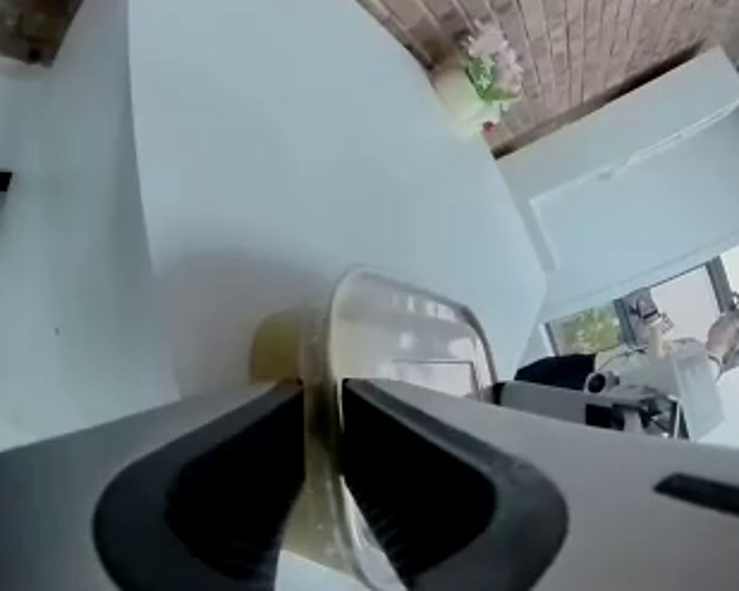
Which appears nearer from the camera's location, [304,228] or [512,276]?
[304,228]

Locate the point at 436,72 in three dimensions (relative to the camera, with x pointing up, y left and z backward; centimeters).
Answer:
(48.9, -16.4, -70.4)

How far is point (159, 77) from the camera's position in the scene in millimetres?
125

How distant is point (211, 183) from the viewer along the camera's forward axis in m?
0.14

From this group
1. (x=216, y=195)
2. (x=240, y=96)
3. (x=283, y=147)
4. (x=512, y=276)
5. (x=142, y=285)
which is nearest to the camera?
(x=142, y=285)

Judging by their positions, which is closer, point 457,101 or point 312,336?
point 312,336

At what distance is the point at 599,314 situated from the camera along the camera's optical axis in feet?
9.04

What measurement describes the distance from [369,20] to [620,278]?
2.65 meters

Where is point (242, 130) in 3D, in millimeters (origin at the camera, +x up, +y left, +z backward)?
(86, 67, -168)

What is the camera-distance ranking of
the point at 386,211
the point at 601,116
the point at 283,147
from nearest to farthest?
the point at 283,147
the point at 386,211
the point at 601,116

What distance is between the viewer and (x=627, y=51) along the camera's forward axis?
0.99 meters

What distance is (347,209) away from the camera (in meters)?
0.24

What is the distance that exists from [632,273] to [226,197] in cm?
293.0

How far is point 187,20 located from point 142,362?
0.18 m

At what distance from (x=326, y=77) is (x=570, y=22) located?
0.89 metres

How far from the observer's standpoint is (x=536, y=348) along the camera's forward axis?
2886 millimetres

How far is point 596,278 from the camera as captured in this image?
8.112ft

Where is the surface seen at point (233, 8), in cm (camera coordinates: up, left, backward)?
(19.7, 9.3, -18.7)

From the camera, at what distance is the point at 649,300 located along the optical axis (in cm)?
257.2

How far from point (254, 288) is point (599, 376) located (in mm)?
271

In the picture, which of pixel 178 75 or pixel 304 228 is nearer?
pixel 178 75

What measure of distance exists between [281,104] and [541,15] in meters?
0.85

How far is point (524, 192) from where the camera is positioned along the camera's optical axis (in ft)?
5.12
